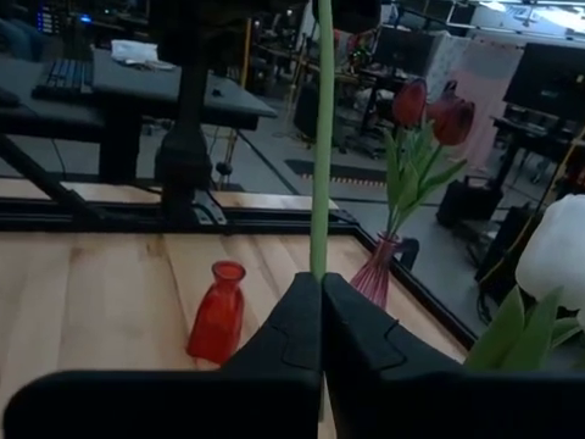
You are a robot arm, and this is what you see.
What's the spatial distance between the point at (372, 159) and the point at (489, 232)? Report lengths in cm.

Around 185.9 centimeters

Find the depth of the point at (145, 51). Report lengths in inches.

Around 47.5 inches

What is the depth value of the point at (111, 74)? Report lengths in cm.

Around 95.6 centimeters

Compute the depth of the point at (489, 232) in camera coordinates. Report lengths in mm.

Around 3065 millimeters

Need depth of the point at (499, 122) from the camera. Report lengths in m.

Around 3.010 meters

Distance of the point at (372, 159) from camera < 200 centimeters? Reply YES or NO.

NO

